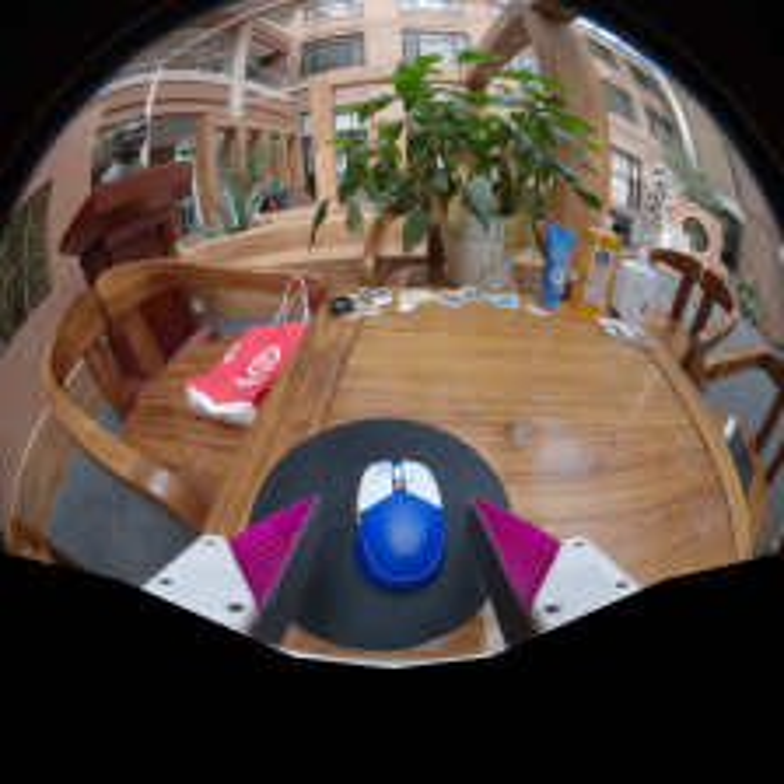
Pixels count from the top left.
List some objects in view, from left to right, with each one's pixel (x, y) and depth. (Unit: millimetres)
red and white bag: [232, 393]; 527 mm
black round mouse pad: [337, 603]; 173 mm
black key fob: [341, 306]; 481 mm
wooden chair: [372, 264]; 797 mm
blue and white computer mouse: [400, 516]; 190 mm
white plant pot: [477, 257]; 862 mm
blue tube: [558, 239]; 426 mm
orange bottle: [600, 250]; 407 mm
white bottle: [635, 285]; 428 mm

